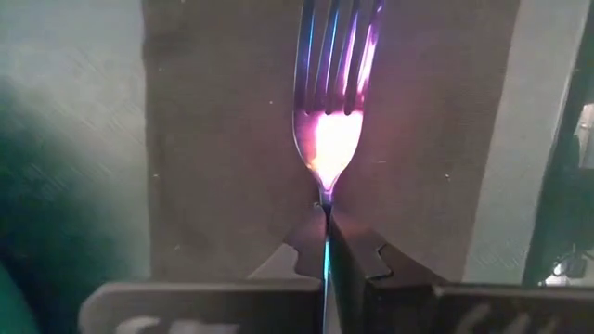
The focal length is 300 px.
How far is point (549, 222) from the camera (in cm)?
11.8
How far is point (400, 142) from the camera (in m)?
0.108
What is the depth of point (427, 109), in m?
0.106
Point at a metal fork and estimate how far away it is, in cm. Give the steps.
Location: (327, 114)
Edge pixels: (295, 94), (363, 105)
Size in the image = √((363 − 295)² + (105 − 94)²) = 69 px
Real size ≈ 2.4 cm
Depth = focal length × real size ÷ size in the image = 300 × 2.4 ÷ 69 = 10.4 cm
